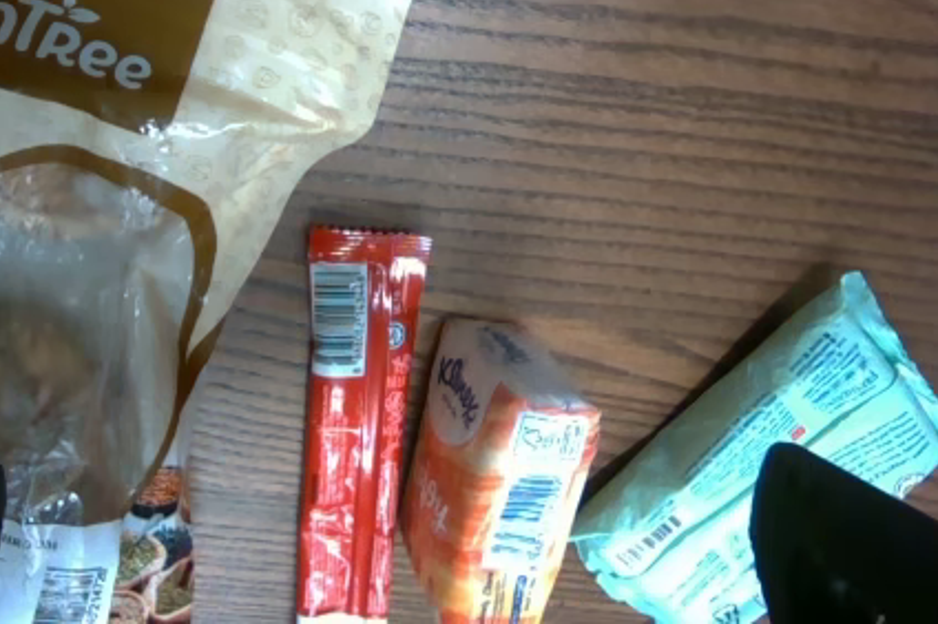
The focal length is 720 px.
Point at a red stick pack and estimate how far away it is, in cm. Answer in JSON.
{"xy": [363, 262], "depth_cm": 19.6}
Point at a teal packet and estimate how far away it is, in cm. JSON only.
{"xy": [826, 392], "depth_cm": 22.4}
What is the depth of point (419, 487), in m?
0.205
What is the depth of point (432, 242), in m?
0.208
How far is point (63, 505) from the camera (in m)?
0.170
